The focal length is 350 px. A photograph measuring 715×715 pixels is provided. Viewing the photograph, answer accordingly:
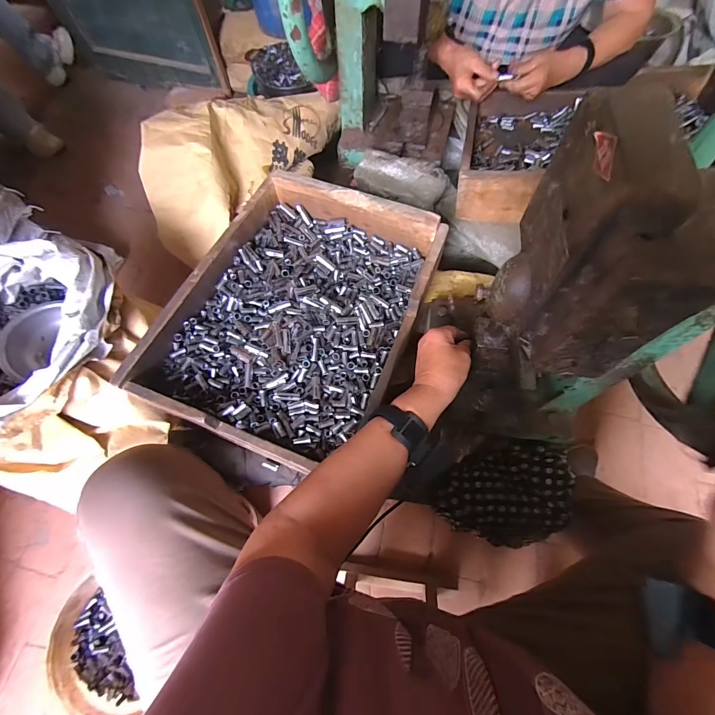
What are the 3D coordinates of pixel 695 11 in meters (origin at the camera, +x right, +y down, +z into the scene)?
(1.094, -1.120, 1.128)

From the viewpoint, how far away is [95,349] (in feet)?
1.809

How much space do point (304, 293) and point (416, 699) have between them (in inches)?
19.74

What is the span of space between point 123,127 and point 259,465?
1583mm

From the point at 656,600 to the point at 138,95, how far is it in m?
2.050

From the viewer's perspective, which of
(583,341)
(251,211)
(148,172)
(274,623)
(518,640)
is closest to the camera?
(274,623)

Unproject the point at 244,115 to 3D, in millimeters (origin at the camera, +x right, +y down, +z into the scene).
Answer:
(-264, -563, 810)

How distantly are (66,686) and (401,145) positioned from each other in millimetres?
1084

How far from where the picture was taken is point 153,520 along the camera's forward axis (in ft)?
1.299

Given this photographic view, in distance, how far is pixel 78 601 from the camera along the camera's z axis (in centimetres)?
58.8

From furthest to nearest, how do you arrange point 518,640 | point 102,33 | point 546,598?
point 102,33 > point 546,598 > point 518,640

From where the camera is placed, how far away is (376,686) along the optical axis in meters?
0.226

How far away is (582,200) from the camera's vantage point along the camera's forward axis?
10.46 inches

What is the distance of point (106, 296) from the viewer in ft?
1.867

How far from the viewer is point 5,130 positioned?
119.4 cm

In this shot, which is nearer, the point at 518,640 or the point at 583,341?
the point at 583,341

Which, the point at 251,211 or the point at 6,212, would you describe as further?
the point at 6,212

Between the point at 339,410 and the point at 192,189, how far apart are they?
0.634 metres

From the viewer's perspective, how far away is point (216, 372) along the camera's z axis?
0.536 m

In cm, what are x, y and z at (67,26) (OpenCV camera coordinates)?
(-109.2, -124.4, 131.1)

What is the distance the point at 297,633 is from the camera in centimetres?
25.2

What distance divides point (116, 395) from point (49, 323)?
0.700 feet

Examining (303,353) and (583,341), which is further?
(303,353)
